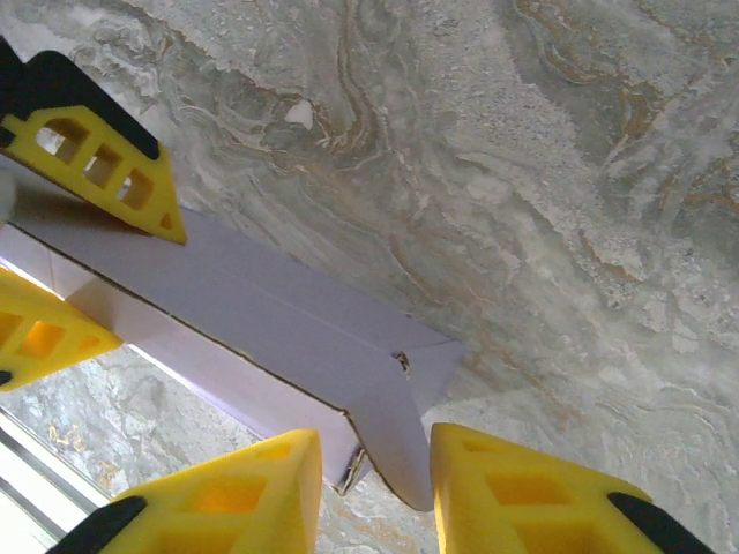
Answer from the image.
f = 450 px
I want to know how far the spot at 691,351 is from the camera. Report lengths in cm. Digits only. 22.0
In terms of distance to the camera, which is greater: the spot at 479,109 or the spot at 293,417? spot at 479,109
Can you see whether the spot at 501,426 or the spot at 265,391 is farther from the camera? spot at 501,426
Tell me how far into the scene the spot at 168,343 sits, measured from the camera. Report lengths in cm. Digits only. 12.8
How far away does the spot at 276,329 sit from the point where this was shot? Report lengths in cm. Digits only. 12.2
